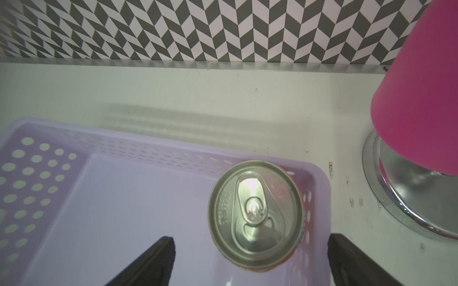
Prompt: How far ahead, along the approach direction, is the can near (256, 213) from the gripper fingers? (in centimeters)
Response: 0.6 cm

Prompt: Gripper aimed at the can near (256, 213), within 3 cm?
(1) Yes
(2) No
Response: 1

